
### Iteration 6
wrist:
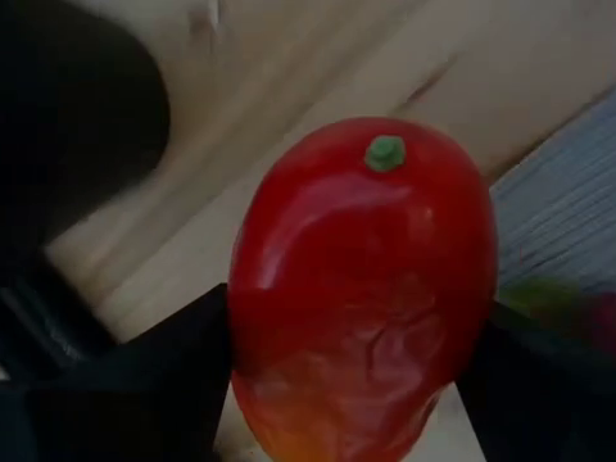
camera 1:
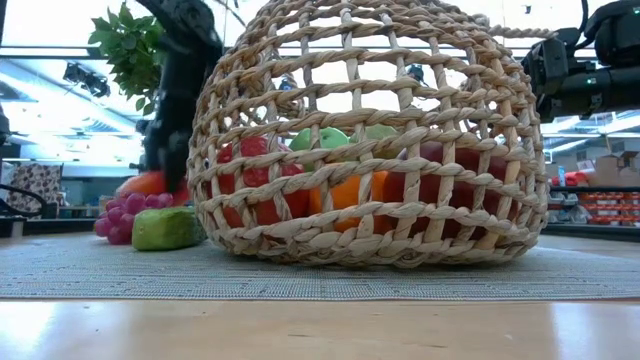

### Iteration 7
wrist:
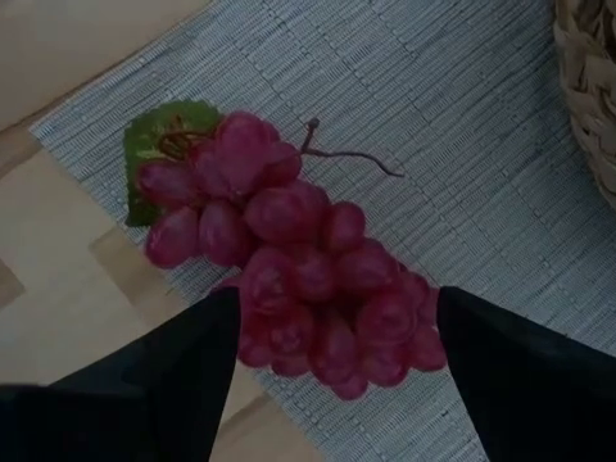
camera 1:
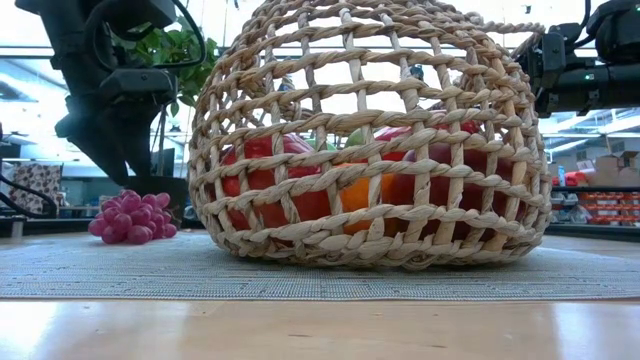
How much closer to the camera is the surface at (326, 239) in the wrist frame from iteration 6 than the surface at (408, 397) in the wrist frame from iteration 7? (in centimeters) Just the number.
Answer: 10.6
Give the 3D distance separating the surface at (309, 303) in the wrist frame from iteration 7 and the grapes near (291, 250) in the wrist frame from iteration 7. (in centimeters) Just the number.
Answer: 1.9
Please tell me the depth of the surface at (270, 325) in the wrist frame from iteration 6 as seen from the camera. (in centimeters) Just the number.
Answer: 8.1
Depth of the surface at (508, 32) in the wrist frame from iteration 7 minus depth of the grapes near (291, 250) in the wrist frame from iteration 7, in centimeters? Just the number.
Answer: 5.1
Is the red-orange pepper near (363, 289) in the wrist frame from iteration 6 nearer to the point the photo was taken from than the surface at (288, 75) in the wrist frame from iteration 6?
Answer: Yes
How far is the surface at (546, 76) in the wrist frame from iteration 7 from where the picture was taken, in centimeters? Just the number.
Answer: 19.0
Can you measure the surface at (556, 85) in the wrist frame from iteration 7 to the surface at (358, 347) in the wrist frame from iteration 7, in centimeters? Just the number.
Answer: 15.2
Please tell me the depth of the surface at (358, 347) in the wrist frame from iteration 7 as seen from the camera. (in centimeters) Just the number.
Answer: 14.2
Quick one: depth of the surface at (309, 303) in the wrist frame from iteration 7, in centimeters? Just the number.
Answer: 14.0
